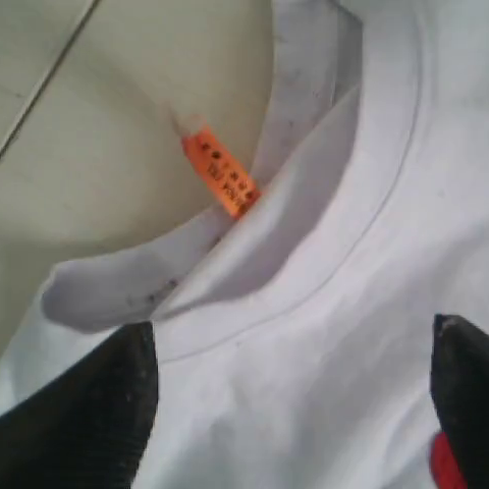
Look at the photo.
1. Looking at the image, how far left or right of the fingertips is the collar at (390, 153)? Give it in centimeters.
right: 3.7
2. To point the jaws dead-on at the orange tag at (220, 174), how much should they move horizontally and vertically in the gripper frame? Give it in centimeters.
left: 2.5, then up: 2.5
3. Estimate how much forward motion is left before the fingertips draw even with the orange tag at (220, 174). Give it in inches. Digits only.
2.9
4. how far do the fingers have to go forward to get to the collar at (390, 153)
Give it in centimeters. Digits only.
8.4
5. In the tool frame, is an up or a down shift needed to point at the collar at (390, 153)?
up
